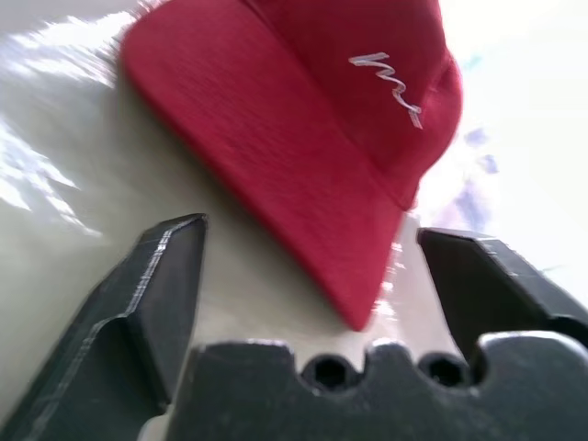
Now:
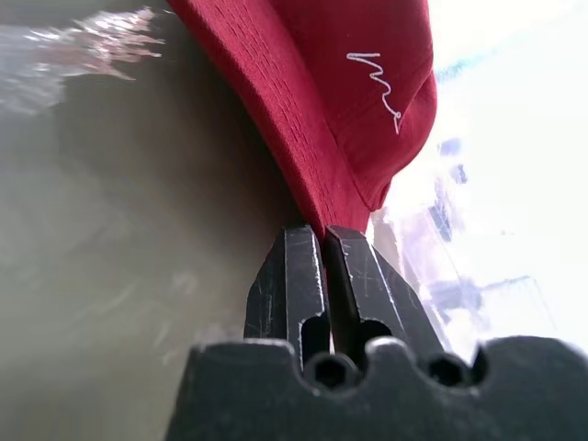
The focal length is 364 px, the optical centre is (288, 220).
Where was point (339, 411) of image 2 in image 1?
on the gripper
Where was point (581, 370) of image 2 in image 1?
on the gripper
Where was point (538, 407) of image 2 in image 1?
on the gripper
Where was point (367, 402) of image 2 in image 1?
on the gripper
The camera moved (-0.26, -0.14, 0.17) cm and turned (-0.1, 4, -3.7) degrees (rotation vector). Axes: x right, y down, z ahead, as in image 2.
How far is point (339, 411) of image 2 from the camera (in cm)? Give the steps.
Same point in image 1: it moves with the camera, so can't triangulate
Depth ≈ 5.0 cm
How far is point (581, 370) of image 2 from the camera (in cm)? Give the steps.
Same point in image 1: it moves with the camera, so can't triangulate
Depth ≈ 5.3 cm
